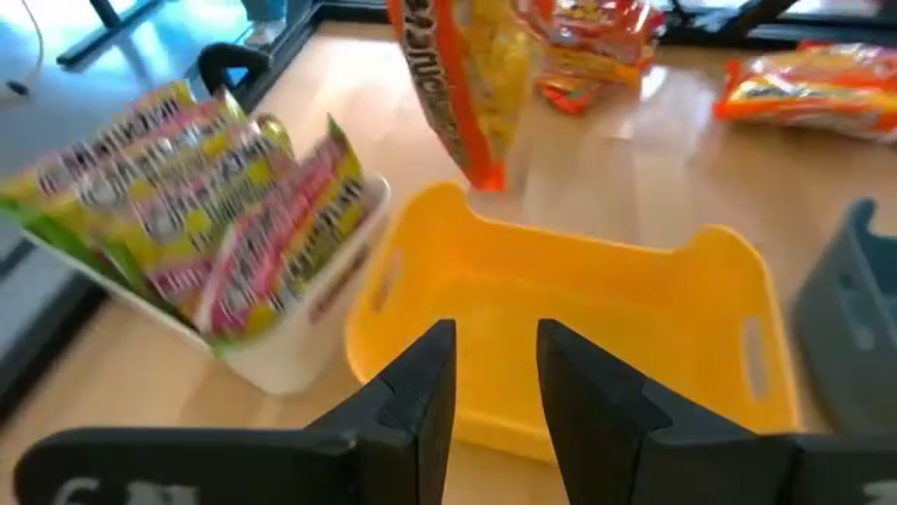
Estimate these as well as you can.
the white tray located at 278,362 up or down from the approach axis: down
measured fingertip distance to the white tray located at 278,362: 17.5 cm
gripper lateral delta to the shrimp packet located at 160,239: left: 16.7 cm
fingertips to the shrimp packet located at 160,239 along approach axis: 13.2 cm
